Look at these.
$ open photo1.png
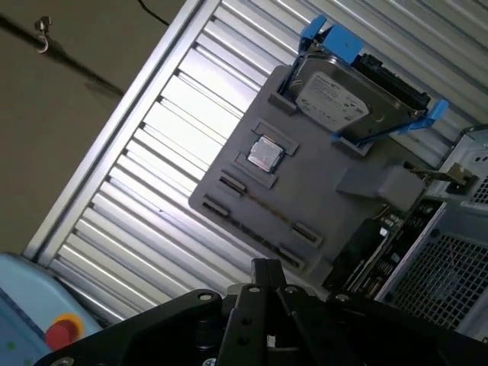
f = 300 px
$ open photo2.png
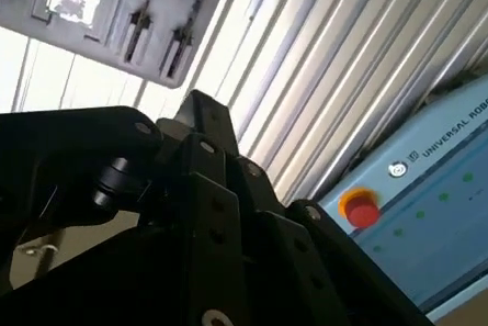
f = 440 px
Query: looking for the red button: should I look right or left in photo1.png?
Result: left
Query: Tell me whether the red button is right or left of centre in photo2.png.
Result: right
